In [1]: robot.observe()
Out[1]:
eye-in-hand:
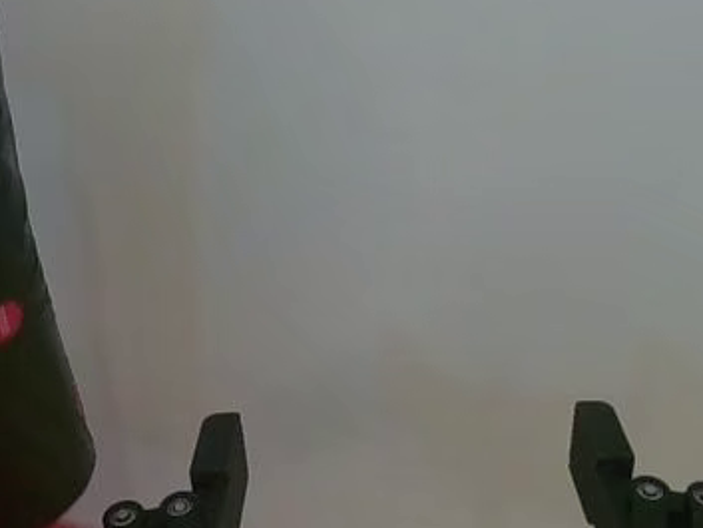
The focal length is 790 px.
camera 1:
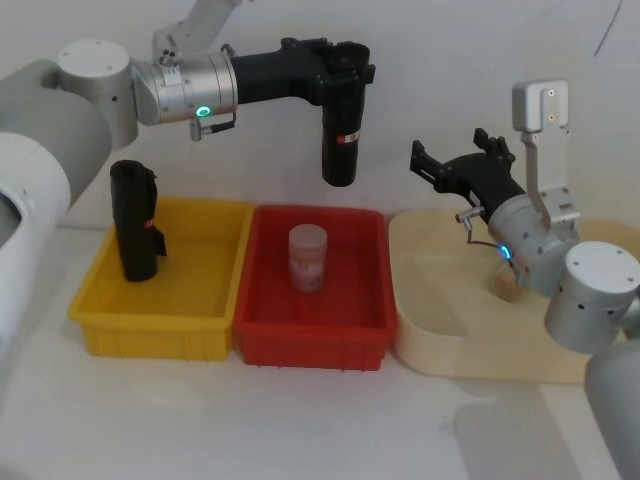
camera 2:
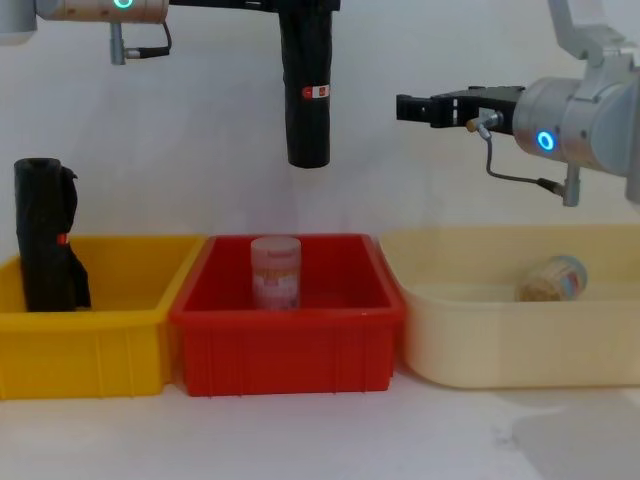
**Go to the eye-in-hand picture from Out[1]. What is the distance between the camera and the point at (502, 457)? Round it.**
25 cm

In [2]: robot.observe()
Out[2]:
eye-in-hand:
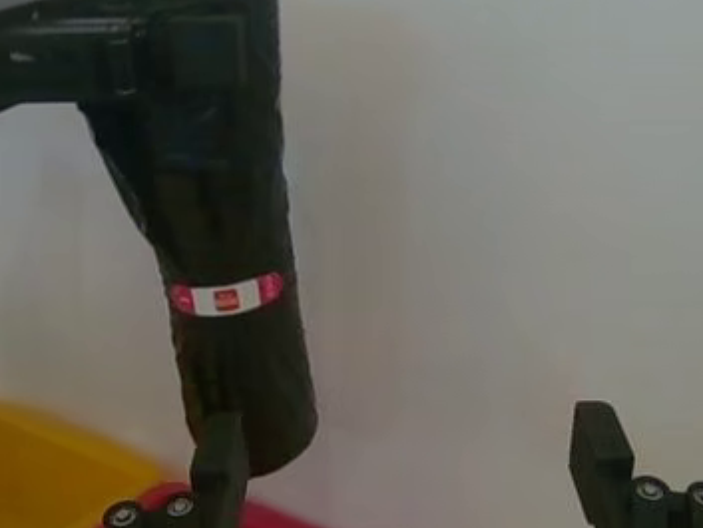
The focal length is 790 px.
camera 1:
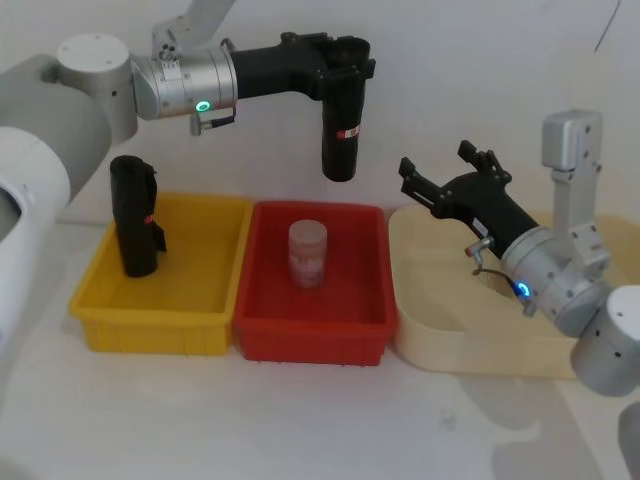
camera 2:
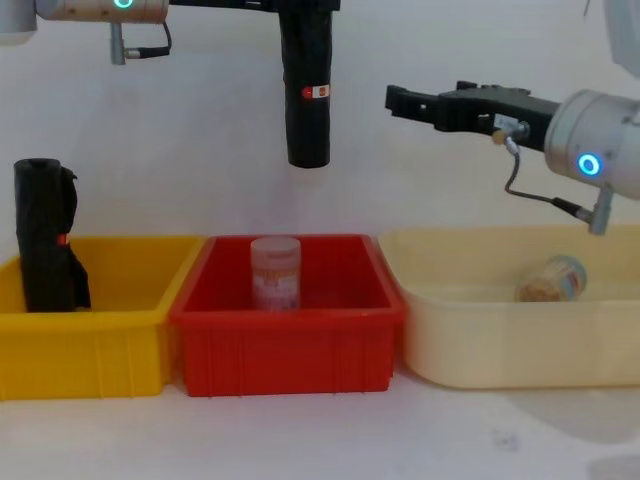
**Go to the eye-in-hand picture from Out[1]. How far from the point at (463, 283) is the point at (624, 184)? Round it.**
6 cm

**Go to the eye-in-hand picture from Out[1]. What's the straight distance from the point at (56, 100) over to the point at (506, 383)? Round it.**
18 cm

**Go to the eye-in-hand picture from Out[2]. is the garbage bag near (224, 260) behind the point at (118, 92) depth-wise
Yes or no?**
Yes

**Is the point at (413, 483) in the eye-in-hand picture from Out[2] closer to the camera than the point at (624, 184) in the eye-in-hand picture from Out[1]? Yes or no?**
No

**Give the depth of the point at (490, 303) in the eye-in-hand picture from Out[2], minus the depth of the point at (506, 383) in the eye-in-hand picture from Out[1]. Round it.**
7 cm

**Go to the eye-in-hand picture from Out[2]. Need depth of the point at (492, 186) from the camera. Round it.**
29 cm

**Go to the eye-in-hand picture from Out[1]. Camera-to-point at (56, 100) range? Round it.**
27 cm

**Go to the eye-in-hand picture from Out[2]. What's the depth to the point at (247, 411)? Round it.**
26 cm

